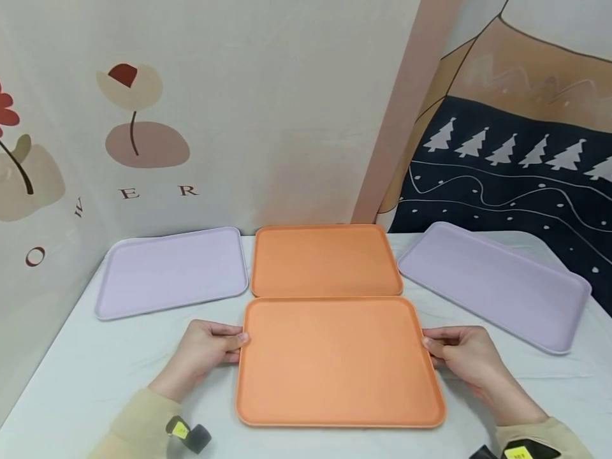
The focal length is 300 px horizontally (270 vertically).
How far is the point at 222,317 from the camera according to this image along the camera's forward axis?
551 millimetres

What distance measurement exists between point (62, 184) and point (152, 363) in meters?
0.378

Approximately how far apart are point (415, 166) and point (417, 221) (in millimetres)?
156

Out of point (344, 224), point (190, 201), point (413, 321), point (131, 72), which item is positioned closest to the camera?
point (131, 72)

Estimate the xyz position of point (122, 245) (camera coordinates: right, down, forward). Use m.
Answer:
(-0.427, 0.040, 0.666)

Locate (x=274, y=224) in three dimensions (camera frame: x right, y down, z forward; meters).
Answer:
(-0.077, -0.013, 0.726)

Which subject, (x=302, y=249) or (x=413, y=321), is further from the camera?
(x=302, y=249)

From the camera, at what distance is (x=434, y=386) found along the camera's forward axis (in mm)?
468

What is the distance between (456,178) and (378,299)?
330 mm

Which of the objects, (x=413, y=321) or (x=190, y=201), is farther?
(x=190, y=201)

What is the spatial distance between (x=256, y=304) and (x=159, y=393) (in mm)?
211

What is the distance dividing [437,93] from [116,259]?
72.9 centimetres

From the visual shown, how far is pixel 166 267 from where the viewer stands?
2.074ft

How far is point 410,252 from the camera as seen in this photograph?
26.55 inches

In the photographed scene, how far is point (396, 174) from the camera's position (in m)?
0.612

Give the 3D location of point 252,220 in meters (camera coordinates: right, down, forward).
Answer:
(-0.128, -0.023, 0.713)

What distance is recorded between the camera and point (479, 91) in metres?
0.514

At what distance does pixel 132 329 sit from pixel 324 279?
38.0cm

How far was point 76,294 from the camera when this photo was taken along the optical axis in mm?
564

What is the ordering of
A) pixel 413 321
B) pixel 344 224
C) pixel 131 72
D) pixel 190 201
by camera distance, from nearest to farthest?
pixel 131 72 < pixel 413 321 < pixel 190 201 < pixel 344 224

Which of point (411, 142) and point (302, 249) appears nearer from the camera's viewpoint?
point (411, 142)

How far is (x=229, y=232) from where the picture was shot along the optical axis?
0.715m

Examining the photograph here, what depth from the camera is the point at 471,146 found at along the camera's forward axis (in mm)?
596
